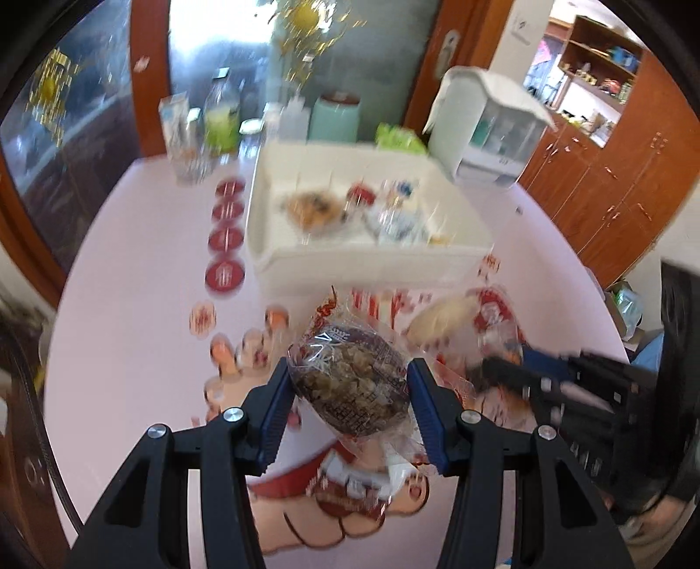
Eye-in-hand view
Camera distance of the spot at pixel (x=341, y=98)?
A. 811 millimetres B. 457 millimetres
B. 457 millimetres

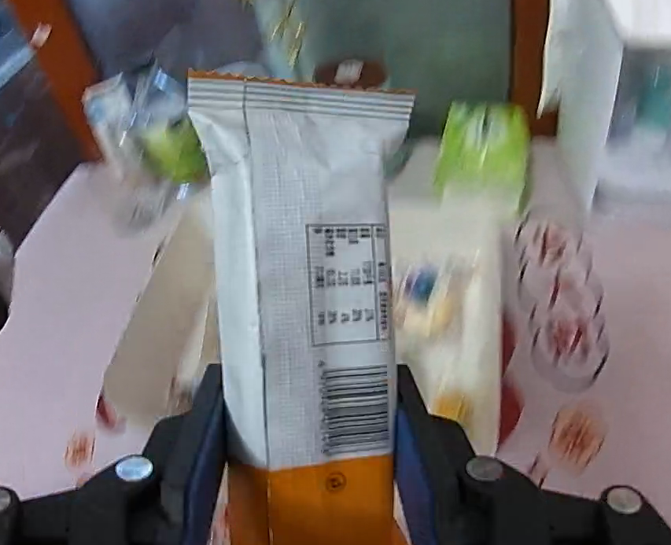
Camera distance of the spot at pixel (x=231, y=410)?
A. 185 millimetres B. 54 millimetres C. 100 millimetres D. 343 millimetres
C. 100 millimetres

